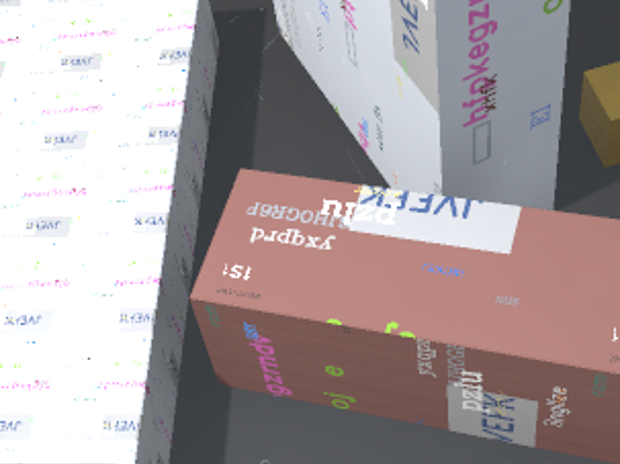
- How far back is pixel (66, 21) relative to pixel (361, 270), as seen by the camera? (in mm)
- 147 millimeters
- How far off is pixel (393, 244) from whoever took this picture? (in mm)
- 520 millimeters
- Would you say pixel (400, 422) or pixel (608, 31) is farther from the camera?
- Pixel (608, 31)
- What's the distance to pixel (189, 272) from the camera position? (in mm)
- 610 millimeters
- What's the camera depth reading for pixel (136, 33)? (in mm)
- 647 millimeters
